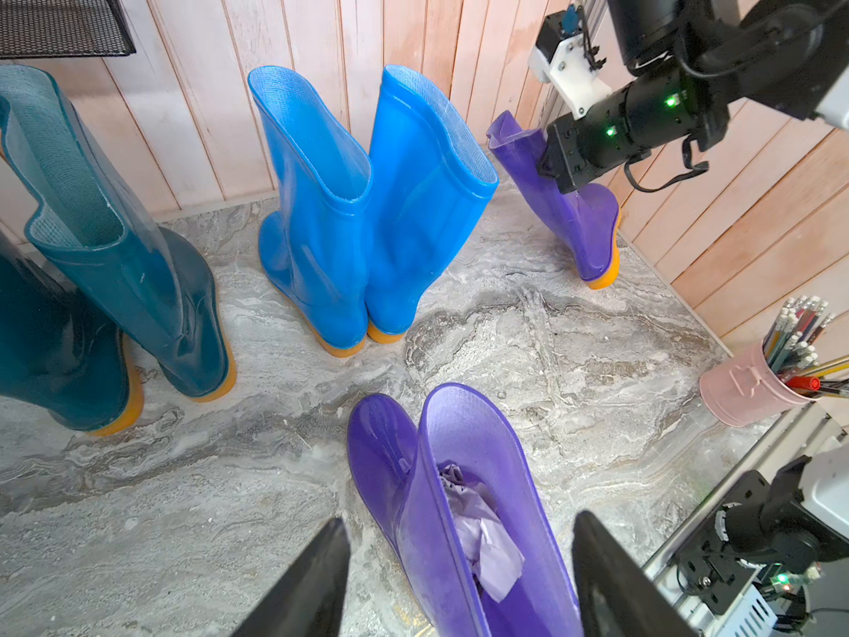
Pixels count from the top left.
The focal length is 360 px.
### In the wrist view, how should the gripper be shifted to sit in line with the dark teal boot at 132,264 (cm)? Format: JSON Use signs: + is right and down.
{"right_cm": -20.4, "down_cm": -2.0}

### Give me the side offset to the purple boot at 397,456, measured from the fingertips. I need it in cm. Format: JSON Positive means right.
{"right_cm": -6.6}

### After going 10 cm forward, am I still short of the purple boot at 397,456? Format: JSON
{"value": true}

